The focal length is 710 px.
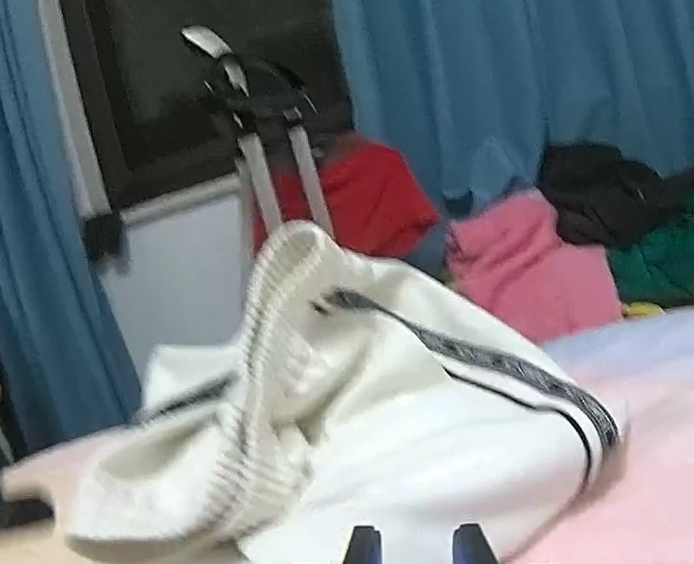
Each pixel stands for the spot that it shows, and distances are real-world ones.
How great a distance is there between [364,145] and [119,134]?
90.3cm

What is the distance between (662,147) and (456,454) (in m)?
1.302

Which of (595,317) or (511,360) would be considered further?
(595,317)

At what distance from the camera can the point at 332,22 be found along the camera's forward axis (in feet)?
5.590

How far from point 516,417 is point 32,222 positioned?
68.65 inches

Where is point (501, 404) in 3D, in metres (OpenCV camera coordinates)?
(0.092, 0.072, 0.415)

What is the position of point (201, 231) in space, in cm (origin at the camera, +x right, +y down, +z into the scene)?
(-37.5, -13.4, 182.2)

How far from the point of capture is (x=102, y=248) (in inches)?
73.60

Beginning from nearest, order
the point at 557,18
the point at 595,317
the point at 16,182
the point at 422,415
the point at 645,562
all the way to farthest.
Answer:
1. the point at 645,562
2. the point at 422,415
3. the point at 595,317
4. the point at 557,18
5. the point at 16,182

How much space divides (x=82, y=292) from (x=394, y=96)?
0.947 metres

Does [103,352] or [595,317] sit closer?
[595,317]

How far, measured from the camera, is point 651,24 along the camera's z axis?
140.4 centimetres

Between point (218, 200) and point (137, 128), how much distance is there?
1.184 feet

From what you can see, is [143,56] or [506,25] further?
[143,56]

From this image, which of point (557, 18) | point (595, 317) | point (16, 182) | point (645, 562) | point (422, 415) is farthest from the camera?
point (16, 182)

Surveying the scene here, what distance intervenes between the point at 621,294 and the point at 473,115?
23.77 inches

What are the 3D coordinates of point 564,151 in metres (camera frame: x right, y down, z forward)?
(0.465, -0.293, 1.495)

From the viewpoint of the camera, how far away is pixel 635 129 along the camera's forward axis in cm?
146.2

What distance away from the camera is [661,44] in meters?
1.407

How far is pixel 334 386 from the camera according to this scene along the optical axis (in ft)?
1.530

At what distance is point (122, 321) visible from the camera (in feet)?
6.340

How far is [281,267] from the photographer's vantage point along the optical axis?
470 millimetres

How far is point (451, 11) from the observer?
1.506 meters
